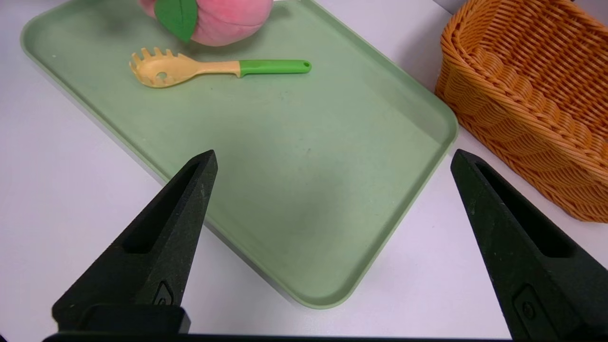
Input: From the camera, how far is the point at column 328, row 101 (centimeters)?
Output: About 33.0 centimetres
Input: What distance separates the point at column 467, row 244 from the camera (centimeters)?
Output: About 30.1 centimetres
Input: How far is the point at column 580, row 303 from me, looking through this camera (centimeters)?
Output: About 6.1 centimetres
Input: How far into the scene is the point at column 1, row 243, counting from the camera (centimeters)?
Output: About 22.6 centimetres
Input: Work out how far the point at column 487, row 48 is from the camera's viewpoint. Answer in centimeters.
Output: About 40.1 centimetres
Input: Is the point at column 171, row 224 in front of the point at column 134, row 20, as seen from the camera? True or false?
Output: True
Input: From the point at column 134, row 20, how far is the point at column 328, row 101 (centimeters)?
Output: About 22.0 centimetres
